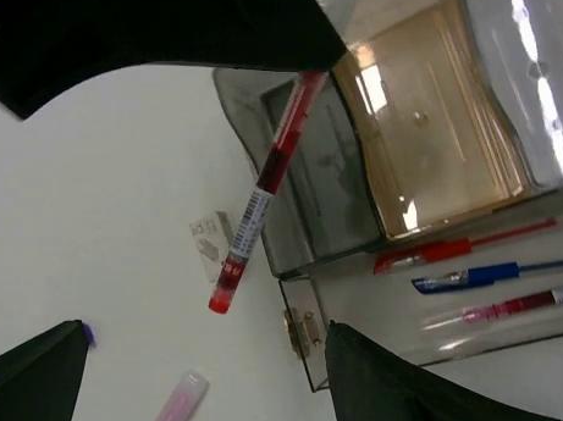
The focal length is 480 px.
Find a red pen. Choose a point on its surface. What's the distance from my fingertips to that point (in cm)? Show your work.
Where the fingertips would meet: at (201, 335), depth ≈ 14.9 cm
Red pen: at (309, 83), depth ≈ 18.8 cm
Forward = object depth - fingertip depth = 18.8 - 14.9 = 3.9 cm
Right of the fingertips ≈ 4.1 cm
Down from the fingertips ≈ -9.4 cm
Distance = √(forward² + right² + down²) = √(3.9² + 4.1² + (-9.4)²) = 11.0 cm
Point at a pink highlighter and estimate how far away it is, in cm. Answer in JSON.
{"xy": [187, 394], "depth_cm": 42.9}
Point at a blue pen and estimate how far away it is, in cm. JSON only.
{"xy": [472, 278], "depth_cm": 32.2}
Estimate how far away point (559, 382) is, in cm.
30.6
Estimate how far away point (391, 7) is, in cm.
32.5
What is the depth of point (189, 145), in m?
0.430
